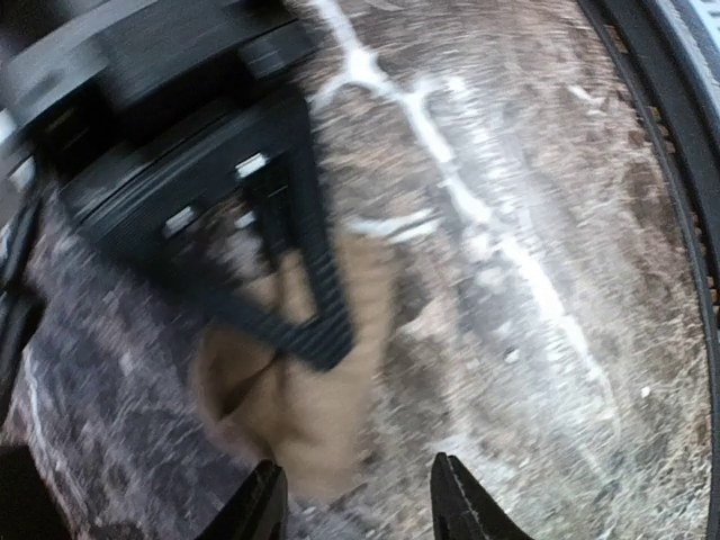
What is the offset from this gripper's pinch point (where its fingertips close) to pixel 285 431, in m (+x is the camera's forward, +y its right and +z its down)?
(0.031, -0.025, 0.001)

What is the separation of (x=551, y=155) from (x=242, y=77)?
0.120 m

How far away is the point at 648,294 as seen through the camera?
130 millimetres

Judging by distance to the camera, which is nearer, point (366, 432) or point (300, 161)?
point (300, 161)

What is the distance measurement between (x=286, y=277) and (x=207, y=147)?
0.050 meters

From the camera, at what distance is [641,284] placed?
0.130m

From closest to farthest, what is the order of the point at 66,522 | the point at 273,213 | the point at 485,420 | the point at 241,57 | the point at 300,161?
1. the point at 241,57
2. the point at 300,161
3. the point at 273,213
4. the point at 485,420
5. the point at 66,522

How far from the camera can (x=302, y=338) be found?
0.108 meters

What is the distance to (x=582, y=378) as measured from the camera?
0.437 ft

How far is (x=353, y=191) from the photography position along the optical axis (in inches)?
5.60

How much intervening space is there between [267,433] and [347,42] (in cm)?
15.7

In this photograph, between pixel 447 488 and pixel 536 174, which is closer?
pixel 447 488

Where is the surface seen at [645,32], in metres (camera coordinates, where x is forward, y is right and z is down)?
(0.127, 0.147, -0.119)

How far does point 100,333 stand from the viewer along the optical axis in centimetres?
15.4

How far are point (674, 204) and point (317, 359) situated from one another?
164mm

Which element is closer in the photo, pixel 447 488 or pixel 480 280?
pixel 447 488

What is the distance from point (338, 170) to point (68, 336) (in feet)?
0.508

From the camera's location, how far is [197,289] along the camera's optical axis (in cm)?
8.8

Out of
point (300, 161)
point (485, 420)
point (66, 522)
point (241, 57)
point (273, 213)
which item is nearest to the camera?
point (241, 57)

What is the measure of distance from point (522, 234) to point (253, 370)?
0.111 meters

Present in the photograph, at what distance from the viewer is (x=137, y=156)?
0.226ft

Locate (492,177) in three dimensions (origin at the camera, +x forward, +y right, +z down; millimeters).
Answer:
(137, 54, -36)

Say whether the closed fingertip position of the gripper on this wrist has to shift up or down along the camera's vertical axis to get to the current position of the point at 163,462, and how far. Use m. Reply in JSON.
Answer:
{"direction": "down", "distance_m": 0.035}

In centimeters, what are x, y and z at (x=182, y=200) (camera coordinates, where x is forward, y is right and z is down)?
(7.7, -3.6, -1.5)

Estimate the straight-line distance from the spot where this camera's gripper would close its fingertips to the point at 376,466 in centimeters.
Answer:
5.5

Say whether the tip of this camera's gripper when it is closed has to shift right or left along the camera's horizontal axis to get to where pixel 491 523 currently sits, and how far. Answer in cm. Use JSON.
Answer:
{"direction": "right", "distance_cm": 2.4}

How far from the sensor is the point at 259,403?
0.423 ft
